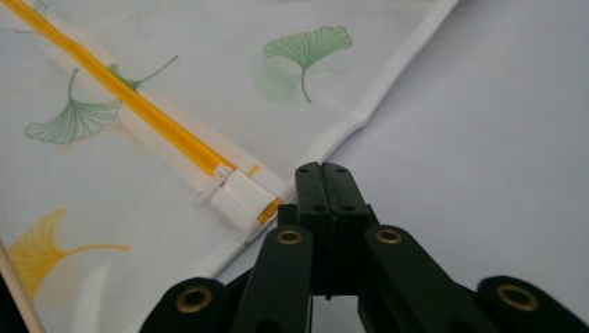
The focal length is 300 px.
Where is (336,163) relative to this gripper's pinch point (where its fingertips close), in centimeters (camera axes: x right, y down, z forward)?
(1.4, -0.8, 4.6)

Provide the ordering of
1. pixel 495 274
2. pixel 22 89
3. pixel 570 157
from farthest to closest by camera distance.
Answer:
pixel 22 89, pixel 570 157, pixel 495 274

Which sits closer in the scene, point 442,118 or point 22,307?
point 22,307

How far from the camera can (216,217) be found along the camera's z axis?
143mm

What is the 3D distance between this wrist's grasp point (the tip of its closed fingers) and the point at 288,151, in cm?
4.7

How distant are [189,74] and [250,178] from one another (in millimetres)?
100

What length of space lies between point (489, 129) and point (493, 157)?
0.063ft

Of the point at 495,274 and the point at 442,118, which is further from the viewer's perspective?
the point at 442,118

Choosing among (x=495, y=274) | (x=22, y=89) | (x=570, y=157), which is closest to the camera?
(x=495, y=274)

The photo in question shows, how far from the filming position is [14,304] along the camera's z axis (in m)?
0.127

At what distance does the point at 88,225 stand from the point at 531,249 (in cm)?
20.5

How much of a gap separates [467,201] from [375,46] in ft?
0.347

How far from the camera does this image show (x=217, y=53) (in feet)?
0.679

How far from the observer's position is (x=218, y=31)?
0.722 feet

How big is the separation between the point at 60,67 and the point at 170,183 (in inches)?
5.61

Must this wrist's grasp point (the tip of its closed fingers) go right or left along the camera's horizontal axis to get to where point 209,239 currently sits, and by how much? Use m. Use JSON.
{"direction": "left", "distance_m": 0.048}

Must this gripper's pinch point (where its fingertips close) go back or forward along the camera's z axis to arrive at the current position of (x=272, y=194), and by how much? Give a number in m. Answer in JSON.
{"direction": "forward", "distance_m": 0.024}

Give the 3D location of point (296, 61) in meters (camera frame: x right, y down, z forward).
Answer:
(0.002, -0.067, 0.192)

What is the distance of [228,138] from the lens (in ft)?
0.539

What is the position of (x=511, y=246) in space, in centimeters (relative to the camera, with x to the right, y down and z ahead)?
(9.6, 3.5, 13.2)

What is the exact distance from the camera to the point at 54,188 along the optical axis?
6.25 inches

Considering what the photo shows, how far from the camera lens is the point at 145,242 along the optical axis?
0.141m

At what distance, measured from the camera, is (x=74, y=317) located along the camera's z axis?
0.407 feet

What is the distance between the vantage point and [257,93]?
0.181m

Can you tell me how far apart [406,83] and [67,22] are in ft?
0.889

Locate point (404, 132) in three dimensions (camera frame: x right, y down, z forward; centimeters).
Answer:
(6.2, -1.9, 16.8)

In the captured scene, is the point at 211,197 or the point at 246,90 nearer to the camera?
the point at 211,197
